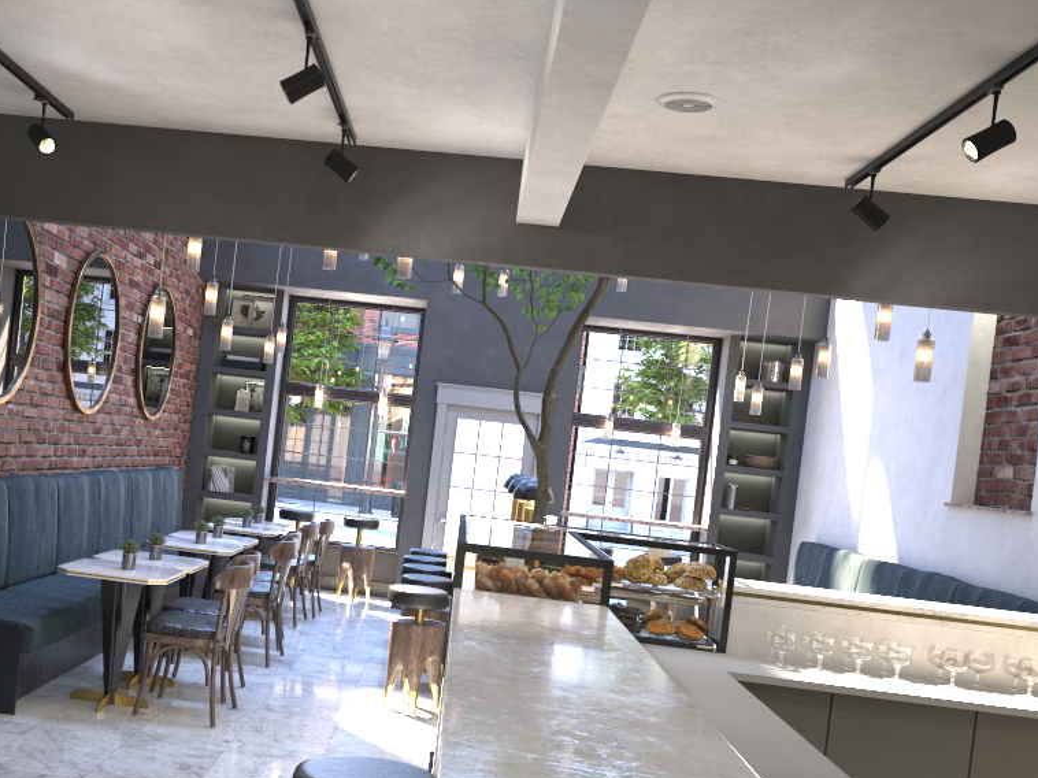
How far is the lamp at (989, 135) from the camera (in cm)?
392.9
